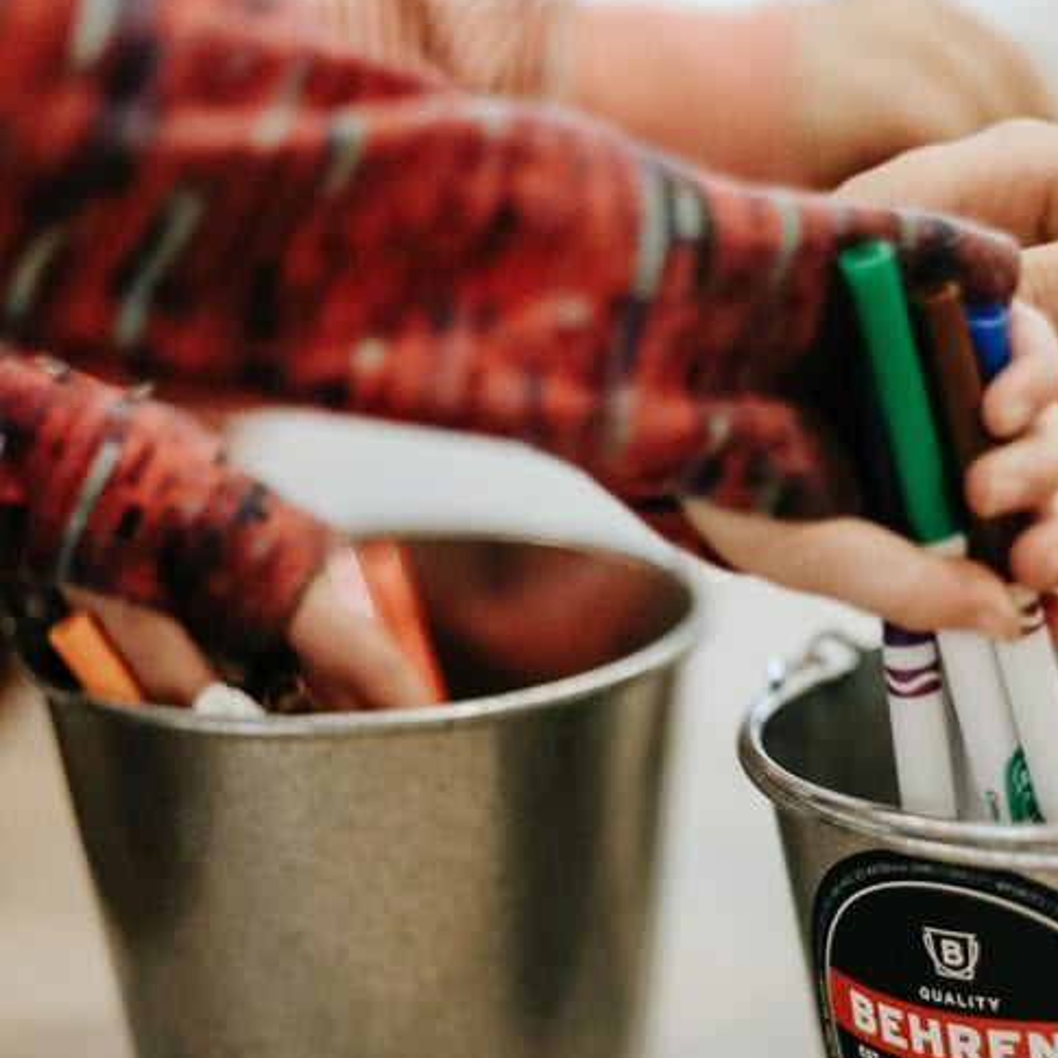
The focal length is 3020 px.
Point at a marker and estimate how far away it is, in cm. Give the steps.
Pixel: (934, 524)
Edges: (864, 245), (1008, 821)
Span in pixels = sqrt((1008 - 864)^2 + (821 - 245)^2) = 594 px
Real span: about 11.3 cm
Distance from the camera = focal length * real span / span in pixels = 3020 * 11.3 / 594 = 57.5 cm
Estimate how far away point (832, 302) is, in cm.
55.8
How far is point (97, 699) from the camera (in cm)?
72.0
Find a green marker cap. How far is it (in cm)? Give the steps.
Pixel: (899, 387)
Edges: (864, 243), (936, 544)
Span in pixels = sqrt((936 - 864)^2 + (544 - 243)^2) = 309 px
Real span: about 5.8 cm
Distance from the camera = focal length * real span / span in pixels = 3020 * 5.8 / 309 = 56.7 cm
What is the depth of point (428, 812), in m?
0.717
